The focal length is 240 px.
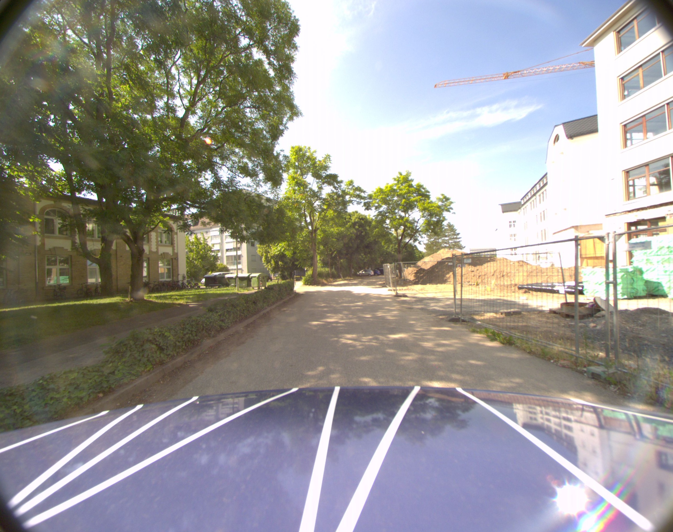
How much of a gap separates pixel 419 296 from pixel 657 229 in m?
19.2

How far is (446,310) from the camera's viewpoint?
32.0ft

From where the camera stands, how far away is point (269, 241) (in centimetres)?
1018

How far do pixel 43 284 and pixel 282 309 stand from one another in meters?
19.2

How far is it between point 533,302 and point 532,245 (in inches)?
2391

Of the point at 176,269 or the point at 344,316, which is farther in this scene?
the point at 176,269

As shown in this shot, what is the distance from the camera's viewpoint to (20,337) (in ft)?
19.8

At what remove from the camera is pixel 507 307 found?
32.2 feet

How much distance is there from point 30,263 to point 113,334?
17857 millimetres

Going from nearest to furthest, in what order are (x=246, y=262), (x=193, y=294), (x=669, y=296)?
(x=669, y=296)
(x=193, y=294)
(x=246, y=262)

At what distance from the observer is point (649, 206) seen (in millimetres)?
17470

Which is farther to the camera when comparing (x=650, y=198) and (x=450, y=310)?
(x=650, y=198)

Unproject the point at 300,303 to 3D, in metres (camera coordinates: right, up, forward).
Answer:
(-1.96, -1.84, 12.39)

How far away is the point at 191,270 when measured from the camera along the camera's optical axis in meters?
38.0

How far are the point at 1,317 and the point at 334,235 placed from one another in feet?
79.2

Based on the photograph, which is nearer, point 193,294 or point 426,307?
point 426,307

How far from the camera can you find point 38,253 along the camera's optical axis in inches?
644

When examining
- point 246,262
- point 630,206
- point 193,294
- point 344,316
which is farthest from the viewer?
point 246,262

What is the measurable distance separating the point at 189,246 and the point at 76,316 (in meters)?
35.3

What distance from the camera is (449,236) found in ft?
262

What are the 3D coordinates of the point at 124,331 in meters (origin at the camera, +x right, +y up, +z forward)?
(-5.90, -1.75, 6.55)

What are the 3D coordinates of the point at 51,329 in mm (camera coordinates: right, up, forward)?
(-8307, -1764, 6856)

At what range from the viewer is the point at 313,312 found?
9836 mm
